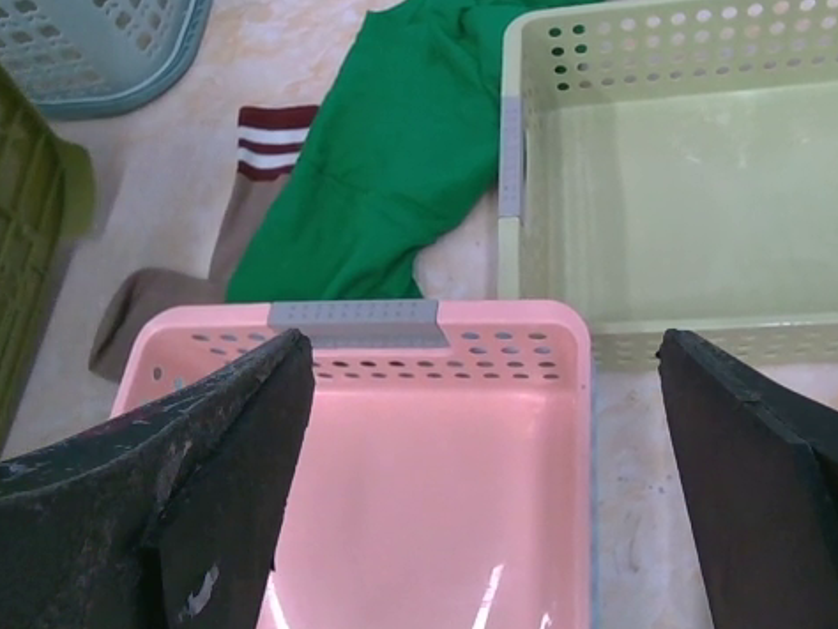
[request] How far is the pink tray located at column 434, row 548 beyond where the jaws currently end, along the gripper axis? Measure in centimetres.
[reply] about 2.4 cm
[request] Looking at this frame, should the TCP go left to align with the pink tray located at column 434, row 548? Reply YES or NO.
[reply] YES
